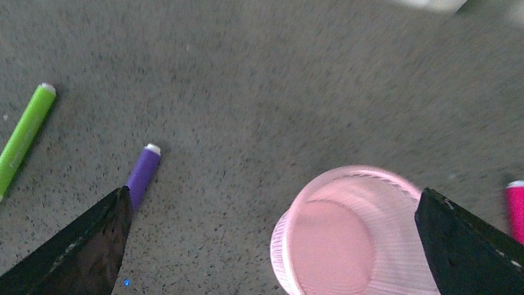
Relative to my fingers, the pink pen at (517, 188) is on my right.
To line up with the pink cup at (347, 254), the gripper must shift right.
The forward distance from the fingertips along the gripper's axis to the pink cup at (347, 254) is 0.114 meters.
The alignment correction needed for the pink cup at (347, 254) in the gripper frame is 0.076 meters right and 0.155 meters down.
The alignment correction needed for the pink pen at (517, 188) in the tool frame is 0.238 meters right and 0.135 meters down.
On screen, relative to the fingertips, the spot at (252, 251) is lower.
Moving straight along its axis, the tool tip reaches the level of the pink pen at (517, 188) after 0.167 meters.
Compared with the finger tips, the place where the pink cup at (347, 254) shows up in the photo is lower.
